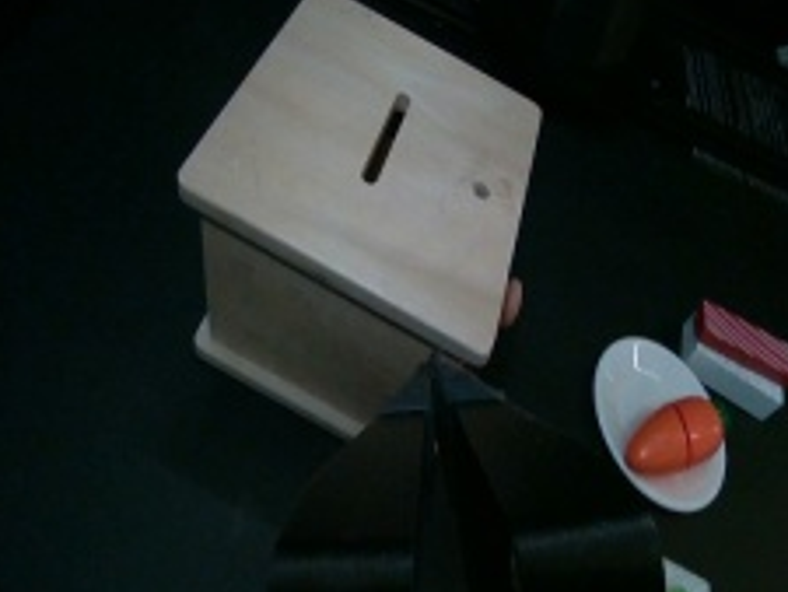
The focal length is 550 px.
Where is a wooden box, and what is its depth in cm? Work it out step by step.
Pixel: (358, 197)
Edges: (204, 136), (499, 305)
Size in pixels = sqrt((499 - 204)**2 + (305 - 136)**2) = 340 px
Actual size ~ 14.4 cm
Depth = focal length * actual size / size in pixels = 550 * 14.4 / 340 = 23.3 cm
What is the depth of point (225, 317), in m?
0.290
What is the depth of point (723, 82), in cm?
62.3
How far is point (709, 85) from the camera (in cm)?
61.2
